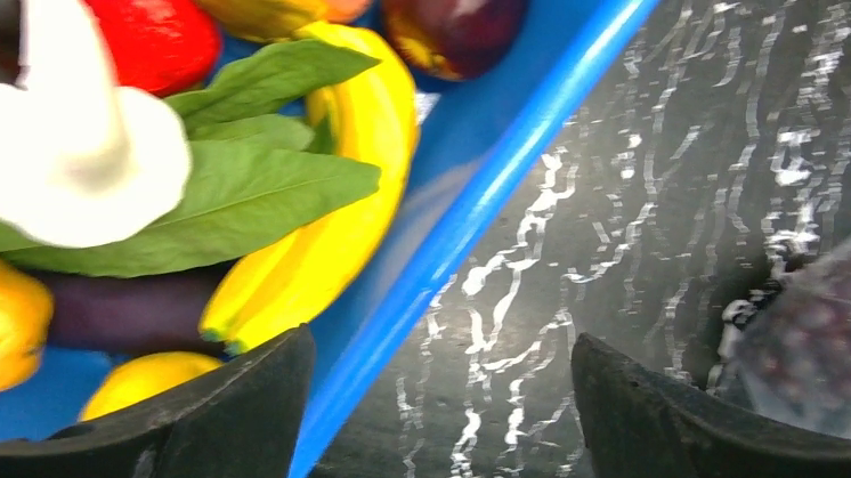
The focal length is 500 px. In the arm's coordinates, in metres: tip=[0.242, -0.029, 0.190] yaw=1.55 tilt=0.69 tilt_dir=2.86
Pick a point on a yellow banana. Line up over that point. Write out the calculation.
Yellow banana: pixel (337, 217)
Spot straight below the gripper: (415, 297)
Offset right in the image: about -0.031 m
Offset up in the image: about 0.028 m
Image right, in the arm's axes = (cos(yaw), sin(yaw)) = (cos(1.55), sin(1.55)) = (0.021, 1.000)
Image up, in the arm's axes = (-sin(yaw), cos(yaw)) = (-1.000, 0.021)
Move = offset right * image right + offset up * image up = -0.031 * (0.021, 1.000) + 0.028 * (-1.000, 0.021) = (-0.029, -0.030) m
New position = tip + move = (0.242, -0.029) + (-0.029, -0.030) = (0.213, -0.059) m
Length of the move = sqrt((-0.029)^2 + (-0.030)^2) = 0.042 m
Lined up before the move (within 0.02 m)? 0.042 >= 0.02, so no
